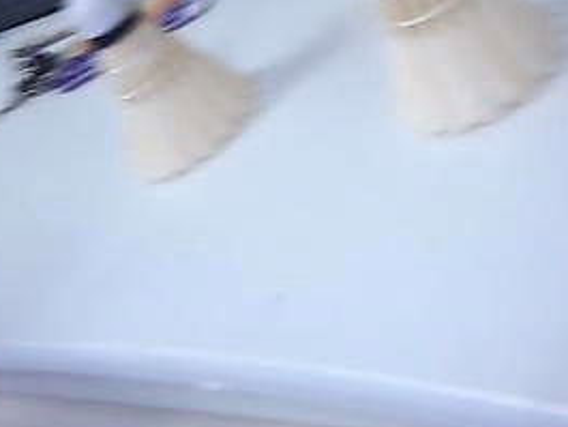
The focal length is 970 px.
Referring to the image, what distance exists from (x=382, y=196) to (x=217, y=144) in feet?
0.370

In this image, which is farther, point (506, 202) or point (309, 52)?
point (309, 52)

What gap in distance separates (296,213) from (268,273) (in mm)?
27

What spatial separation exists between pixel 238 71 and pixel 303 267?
145 millimetres

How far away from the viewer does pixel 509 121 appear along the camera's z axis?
0.312 meters

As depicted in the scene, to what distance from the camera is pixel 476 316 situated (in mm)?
261

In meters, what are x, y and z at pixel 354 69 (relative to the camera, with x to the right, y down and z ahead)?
(0.029, -0.059, 0.397)

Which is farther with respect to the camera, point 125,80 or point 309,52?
point 309,52

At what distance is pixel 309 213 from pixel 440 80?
0.065 meters

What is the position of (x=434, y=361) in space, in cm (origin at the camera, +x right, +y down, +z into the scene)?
(3.9, 3.8, 25.9)

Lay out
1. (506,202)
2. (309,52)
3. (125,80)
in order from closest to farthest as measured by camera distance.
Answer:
1. (506,202)
2. (125,80)
3. (309,52)

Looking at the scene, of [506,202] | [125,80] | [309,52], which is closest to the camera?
[506,202]

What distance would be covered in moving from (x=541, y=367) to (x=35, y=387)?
0.270 meters

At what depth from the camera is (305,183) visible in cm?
35.6

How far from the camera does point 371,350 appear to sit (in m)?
0.275

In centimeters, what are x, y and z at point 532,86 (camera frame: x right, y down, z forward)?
(8.0, -4.1, 31.2)

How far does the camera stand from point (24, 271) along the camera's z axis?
1.434 feet

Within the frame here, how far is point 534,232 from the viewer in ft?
0.887

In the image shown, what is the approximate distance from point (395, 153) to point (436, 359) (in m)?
0.096

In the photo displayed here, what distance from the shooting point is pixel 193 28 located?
0.538m

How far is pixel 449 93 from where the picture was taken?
1.030 ft

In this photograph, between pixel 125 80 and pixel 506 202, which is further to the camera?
pixel 125 80

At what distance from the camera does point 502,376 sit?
243 mm
